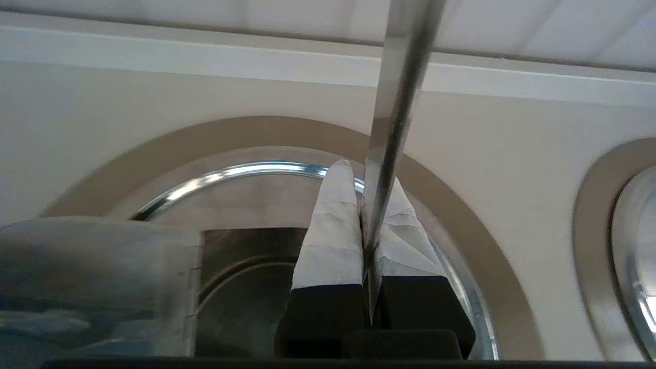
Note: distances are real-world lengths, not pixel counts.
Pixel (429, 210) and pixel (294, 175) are 102mm apart.
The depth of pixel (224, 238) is 219mm.
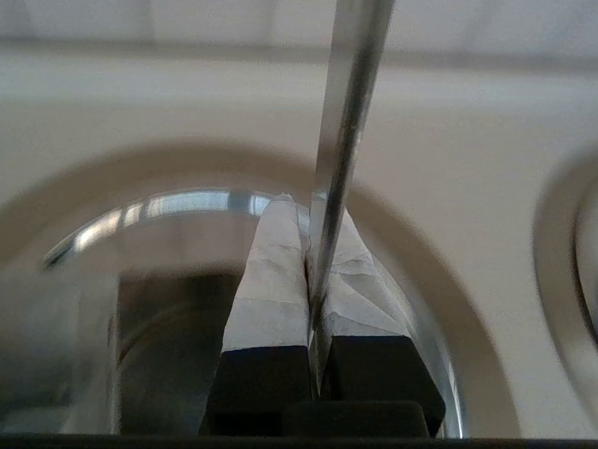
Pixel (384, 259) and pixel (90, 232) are 186mm apart.
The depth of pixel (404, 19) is 313mm.
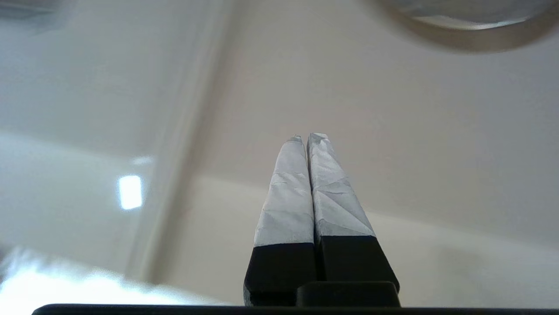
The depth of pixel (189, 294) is 303mm.
